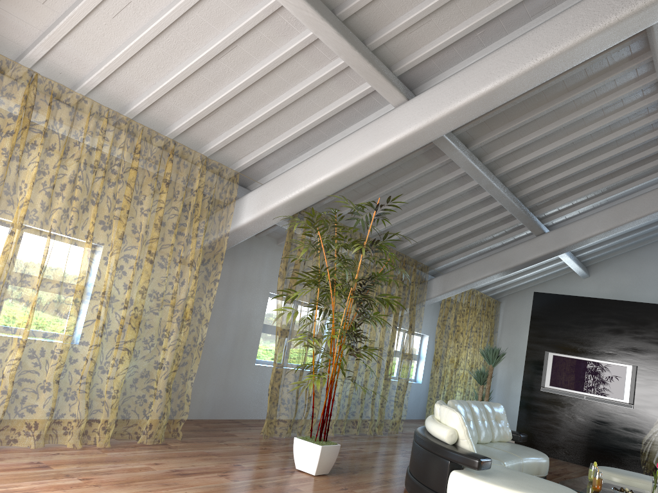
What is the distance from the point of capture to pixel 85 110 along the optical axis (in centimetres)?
1033

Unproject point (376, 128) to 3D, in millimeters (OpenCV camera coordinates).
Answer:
(415, -1022, 4940)

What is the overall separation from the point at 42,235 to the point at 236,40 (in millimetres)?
7247

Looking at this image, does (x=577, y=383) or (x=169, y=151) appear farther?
(x=169, y=151)

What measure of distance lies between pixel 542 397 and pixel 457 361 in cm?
1084

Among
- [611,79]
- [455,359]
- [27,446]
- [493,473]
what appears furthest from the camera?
[455,359]

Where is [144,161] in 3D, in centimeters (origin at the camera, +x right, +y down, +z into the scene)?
(-325, -150, 1004)

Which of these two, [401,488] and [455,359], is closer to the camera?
[401,488]

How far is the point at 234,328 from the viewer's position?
6856 millimetres

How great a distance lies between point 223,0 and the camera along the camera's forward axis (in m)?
3.89

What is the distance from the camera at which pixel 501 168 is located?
6.79 m

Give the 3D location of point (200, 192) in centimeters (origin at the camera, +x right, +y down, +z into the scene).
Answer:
(-368, -154, 1635)

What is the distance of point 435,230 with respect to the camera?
805 cm

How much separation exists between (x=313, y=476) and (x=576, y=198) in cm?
540

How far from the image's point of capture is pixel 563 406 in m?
9.05

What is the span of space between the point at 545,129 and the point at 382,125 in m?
2.26

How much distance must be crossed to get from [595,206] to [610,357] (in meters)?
2.38

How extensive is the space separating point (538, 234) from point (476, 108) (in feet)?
13.9

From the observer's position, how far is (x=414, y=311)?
1560 centimetres

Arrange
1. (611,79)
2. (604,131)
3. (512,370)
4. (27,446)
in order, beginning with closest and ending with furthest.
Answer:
(611,79)
(604,131)
(27,446)
(512,370)

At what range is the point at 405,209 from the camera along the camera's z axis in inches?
288

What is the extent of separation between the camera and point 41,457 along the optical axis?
389cm
